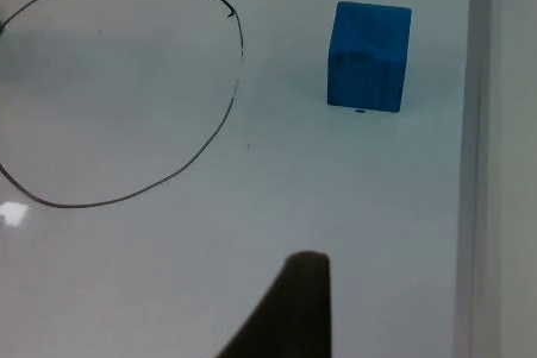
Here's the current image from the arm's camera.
Prompt: The blue cube: how wide?
Response: About 0.048 metres.

